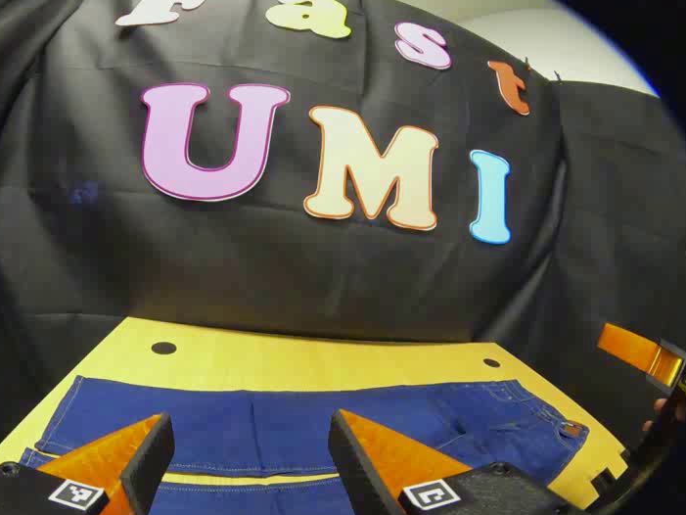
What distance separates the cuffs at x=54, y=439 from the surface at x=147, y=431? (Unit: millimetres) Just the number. 310
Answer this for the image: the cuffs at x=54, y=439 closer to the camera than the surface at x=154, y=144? yes
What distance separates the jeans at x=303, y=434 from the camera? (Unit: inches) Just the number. 14
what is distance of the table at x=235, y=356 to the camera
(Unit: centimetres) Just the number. 53
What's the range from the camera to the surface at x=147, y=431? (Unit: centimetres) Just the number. 9
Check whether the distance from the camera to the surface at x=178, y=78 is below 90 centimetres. yes
